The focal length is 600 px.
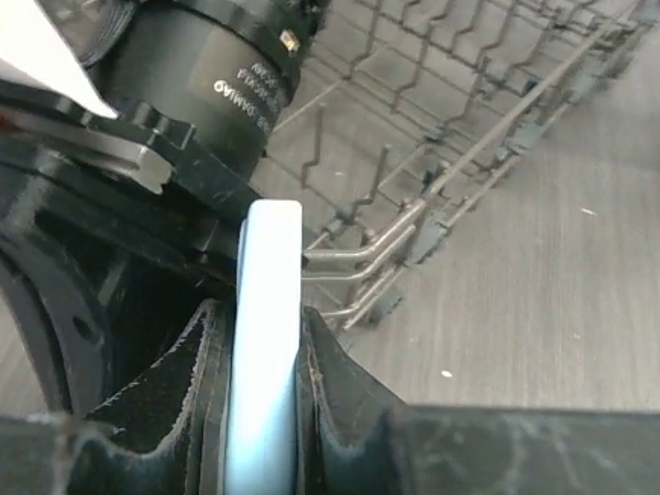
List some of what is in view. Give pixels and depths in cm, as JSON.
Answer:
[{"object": "phone", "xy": [261, 378], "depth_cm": 10.1}, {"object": "worktop", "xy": [545, 334], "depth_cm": 41.7}]

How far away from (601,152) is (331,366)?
485mm

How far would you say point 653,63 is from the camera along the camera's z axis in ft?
1.952

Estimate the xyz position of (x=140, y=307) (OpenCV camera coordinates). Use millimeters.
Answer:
(-45, 14, 139)

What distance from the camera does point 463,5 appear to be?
592 mm

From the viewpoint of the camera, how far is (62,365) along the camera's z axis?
0.512 ft

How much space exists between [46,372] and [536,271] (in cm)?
36.4

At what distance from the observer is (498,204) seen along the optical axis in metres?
0.474

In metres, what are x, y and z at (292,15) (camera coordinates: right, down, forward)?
(-0.010, -0.060, 0.153)

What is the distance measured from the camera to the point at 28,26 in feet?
0.324

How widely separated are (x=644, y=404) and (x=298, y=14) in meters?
0.359

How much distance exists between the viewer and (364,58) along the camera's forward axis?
1.756 ft

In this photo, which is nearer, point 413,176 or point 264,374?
point 264,374

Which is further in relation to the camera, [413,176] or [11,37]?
[413,176]

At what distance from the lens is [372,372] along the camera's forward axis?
38.4 cm

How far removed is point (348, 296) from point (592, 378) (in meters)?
0.173

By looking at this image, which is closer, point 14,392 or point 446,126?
point 14,392

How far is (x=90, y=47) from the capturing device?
0.458ft
